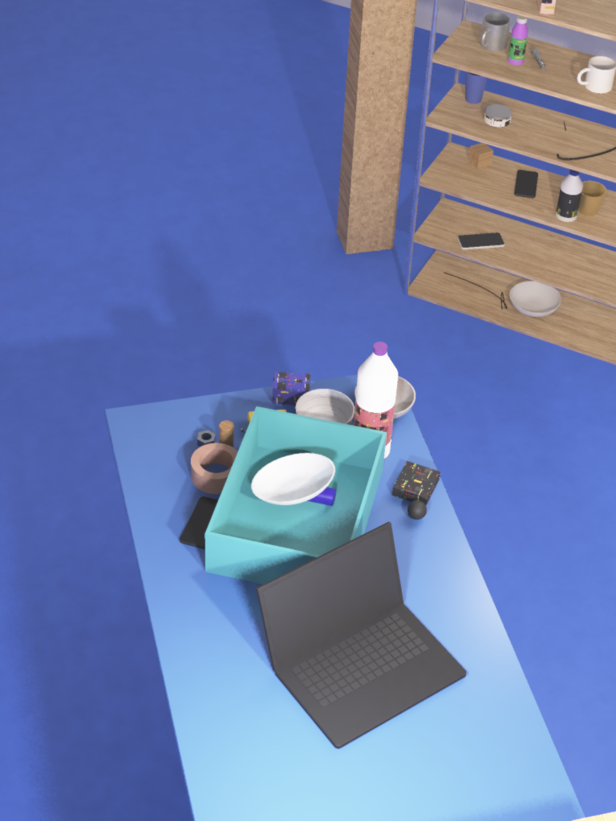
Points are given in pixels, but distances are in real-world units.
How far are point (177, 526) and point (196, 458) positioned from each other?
0.566ft

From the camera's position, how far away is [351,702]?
9.843ft

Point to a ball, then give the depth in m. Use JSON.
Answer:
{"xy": [417, 510], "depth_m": 3.349}

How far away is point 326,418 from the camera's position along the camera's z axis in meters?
3.596

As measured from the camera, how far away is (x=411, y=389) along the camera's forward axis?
362.5cm

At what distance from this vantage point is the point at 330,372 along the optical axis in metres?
4.889

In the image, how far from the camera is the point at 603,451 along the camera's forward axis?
4.673 meters

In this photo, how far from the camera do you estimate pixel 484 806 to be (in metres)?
2.856

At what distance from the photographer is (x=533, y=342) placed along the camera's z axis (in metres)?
5.034

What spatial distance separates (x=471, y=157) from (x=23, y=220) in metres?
1.604

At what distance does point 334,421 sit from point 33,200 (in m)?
2.316

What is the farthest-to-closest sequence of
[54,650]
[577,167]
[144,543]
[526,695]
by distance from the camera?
[577,167], [54,650], [144,543], [526,695]

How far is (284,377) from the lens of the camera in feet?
11.758

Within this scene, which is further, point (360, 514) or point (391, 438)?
point (391, 438)

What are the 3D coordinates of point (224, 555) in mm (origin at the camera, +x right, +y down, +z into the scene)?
(-174, 301, 3194)

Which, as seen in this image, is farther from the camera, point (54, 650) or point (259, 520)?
point (54, 650)

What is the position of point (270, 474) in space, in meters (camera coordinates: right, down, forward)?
(-0.083, 0.142, 3.419)

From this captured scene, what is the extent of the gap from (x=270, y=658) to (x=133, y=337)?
2127 mm
